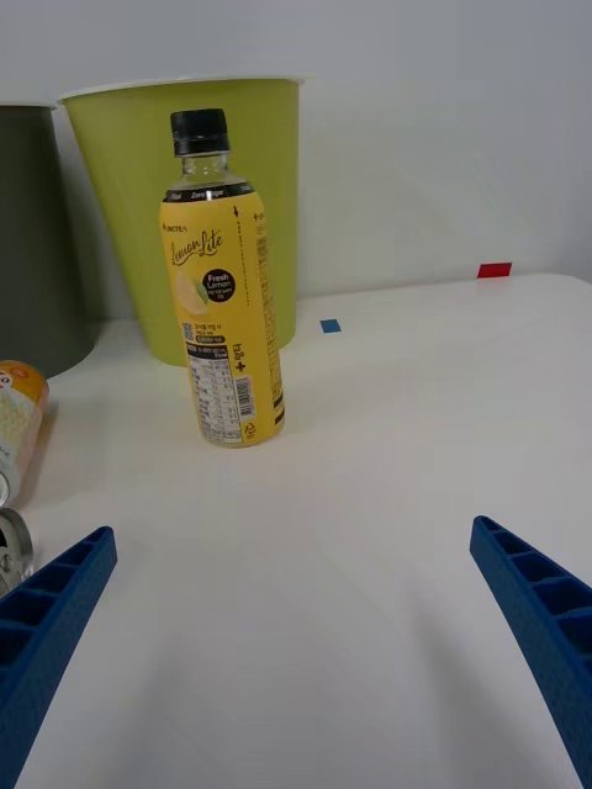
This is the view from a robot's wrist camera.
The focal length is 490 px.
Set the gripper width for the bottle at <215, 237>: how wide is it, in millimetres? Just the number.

59

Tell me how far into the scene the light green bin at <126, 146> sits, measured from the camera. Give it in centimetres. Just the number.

35.9

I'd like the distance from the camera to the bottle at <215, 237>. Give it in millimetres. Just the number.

266

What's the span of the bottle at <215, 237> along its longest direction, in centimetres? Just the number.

20.4

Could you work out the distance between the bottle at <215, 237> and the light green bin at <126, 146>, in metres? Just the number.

0.159

